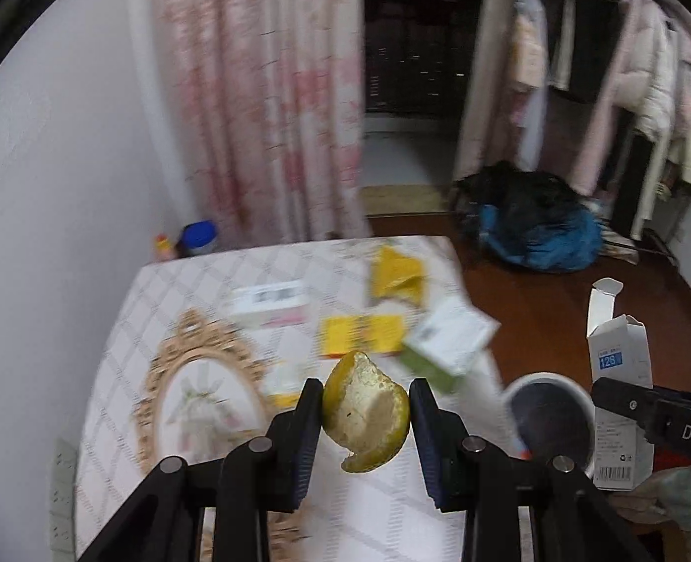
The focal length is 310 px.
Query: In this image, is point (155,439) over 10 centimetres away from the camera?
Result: yes
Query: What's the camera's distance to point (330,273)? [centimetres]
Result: approx. 46 centimetres
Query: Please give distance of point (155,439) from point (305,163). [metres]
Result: approx. 0.90 metres
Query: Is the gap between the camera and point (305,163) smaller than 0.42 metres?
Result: no
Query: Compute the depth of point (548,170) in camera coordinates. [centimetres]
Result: approx. 109 centimetres
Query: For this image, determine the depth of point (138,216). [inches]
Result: approx. 32 inches
